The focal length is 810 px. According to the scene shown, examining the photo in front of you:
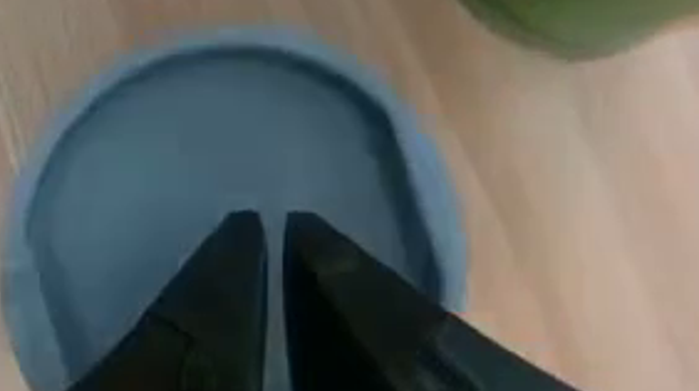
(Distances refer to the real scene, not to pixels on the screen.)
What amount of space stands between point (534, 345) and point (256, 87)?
9.8 centimetres

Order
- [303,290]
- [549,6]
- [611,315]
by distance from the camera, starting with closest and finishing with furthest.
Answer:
[303,290], [549,6], [611,315]

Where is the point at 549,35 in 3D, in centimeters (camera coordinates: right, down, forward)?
(4.2, -3.5, 17.9)

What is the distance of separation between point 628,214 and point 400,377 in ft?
0.441

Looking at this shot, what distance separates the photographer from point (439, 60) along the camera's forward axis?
0.179 meters

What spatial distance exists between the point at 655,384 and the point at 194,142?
4.95 inches

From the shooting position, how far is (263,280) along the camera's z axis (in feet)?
0.287

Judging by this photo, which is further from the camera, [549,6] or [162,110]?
[549,6]

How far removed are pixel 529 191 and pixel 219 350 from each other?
125 mm

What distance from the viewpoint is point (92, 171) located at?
0.348ft

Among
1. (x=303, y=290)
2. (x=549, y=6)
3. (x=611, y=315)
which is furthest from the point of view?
(x=611, y=315)

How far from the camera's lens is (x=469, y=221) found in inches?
7.06

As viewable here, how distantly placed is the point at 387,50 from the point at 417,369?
117 mm

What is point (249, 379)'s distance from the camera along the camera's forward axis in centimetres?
6.7

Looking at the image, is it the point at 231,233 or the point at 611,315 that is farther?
the point at 611,315

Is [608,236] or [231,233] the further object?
[608,236]

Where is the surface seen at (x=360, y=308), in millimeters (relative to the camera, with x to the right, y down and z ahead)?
(1, 11, 79)

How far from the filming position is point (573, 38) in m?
0.176

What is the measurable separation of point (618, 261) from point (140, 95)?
12.0 centimetres

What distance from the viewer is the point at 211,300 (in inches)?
3.07

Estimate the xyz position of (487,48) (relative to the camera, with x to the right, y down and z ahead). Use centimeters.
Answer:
(2.9, -3.3, 18.2)

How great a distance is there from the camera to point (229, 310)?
0.076 m

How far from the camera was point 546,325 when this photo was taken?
18.3 cm
